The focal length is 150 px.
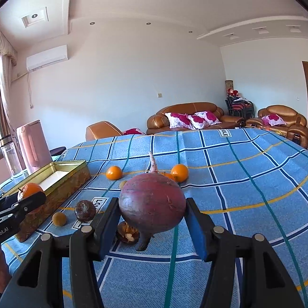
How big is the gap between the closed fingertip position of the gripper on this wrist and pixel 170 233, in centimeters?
8.1

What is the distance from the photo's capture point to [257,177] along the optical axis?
24.0 cm

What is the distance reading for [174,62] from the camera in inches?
113.45

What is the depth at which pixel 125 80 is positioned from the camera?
99.06 inches

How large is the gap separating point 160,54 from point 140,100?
1.23m

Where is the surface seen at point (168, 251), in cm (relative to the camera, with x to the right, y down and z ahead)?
(1.9, 11.7, 14.7)

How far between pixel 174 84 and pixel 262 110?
2320 millimetres

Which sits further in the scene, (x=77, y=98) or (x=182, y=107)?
(x=182, y=107)

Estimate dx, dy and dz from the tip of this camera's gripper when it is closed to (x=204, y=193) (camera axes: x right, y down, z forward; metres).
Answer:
(0.092, 0.026, 0.117)

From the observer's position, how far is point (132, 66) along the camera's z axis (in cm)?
249.4

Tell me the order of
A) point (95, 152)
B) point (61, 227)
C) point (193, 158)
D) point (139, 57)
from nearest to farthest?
point (61, 227) < point (193, 158) < point (95, 152) < point (139, 57)

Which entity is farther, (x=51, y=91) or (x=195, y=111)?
(x=195, y=111)

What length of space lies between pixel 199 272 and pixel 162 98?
10.266 feet

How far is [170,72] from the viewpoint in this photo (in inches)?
113.84

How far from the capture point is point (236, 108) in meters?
3.25

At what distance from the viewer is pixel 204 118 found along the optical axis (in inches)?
108.18

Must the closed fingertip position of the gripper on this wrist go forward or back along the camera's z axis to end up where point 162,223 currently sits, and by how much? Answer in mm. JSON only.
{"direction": "back", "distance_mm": 38}

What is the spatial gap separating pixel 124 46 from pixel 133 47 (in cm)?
20.3

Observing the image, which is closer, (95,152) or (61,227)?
(61,227)

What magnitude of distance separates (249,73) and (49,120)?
4.89 m

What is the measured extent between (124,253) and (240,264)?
141 millimetres

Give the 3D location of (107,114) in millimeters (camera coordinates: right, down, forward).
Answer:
(-857, -732, 2523)

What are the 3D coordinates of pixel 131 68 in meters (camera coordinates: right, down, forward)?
(-0.436, -1.709, 2.500)

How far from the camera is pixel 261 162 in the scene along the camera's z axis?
27.0 cm

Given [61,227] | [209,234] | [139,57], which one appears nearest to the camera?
[209,234]

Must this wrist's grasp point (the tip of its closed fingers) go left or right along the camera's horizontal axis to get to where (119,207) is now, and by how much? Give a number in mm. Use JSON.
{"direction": "left", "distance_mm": 24}

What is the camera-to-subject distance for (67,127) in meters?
2.22
